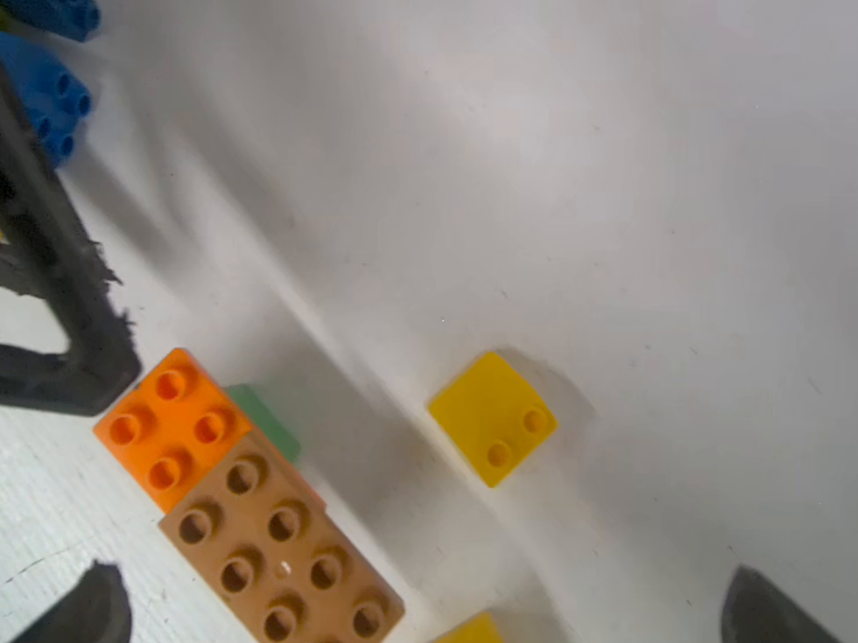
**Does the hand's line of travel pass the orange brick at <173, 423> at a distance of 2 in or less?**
no

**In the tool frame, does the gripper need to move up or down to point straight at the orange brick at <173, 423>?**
down

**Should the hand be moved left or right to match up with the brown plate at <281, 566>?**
left

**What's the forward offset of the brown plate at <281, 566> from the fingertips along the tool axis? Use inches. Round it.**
~2 in

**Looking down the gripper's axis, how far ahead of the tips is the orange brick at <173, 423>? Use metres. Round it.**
~0.07 m

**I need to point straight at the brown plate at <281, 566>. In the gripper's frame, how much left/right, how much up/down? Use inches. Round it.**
left: 1 in, then down: 2 in

